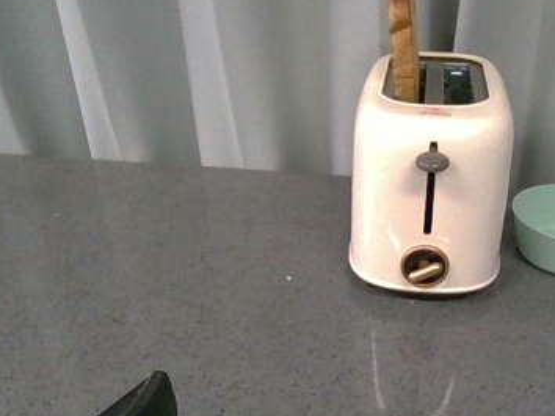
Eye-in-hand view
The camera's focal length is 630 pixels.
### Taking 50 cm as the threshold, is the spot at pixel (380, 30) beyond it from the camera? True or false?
True

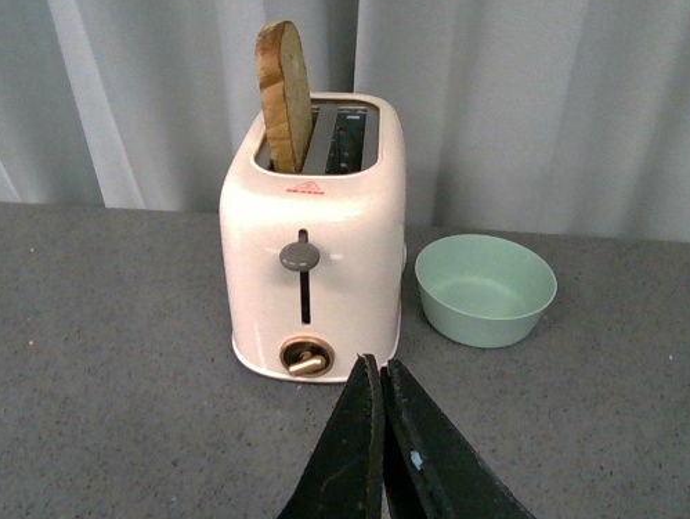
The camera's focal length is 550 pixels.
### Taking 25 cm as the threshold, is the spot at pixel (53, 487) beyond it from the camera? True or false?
True

